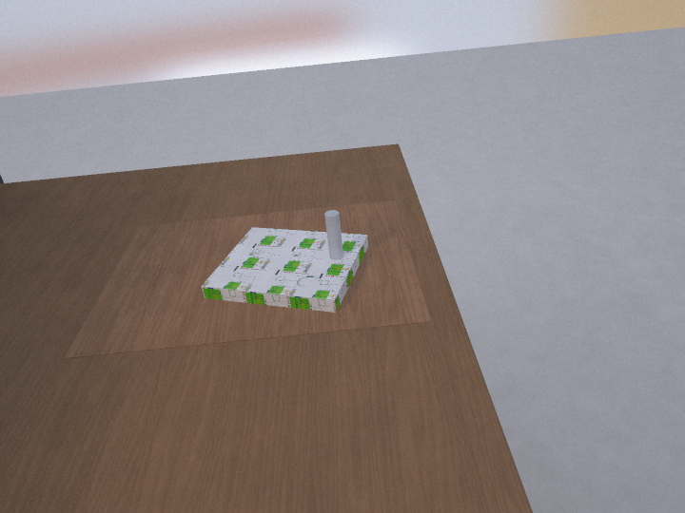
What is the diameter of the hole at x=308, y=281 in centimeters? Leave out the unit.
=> 3
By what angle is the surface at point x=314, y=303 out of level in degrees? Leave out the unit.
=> 90
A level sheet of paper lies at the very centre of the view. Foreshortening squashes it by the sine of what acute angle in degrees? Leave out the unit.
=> 31
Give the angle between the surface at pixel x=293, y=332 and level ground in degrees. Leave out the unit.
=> 3
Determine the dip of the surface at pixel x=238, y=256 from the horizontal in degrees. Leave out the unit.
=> 0
